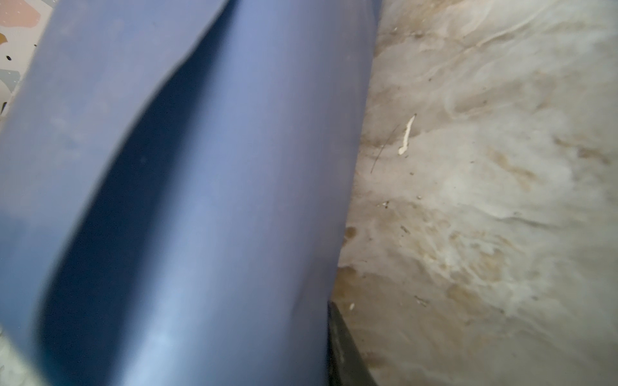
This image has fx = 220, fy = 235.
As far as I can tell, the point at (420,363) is 0.08 meters from the camera.
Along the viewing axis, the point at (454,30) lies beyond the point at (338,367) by 0.04 meters.
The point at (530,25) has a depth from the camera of 0.09 meters.
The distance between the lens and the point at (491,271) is 0.08 meters.
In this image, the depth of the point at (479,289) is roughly 0.08 meters.
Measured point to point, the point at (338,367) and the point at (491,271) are 0.07 meters apart.
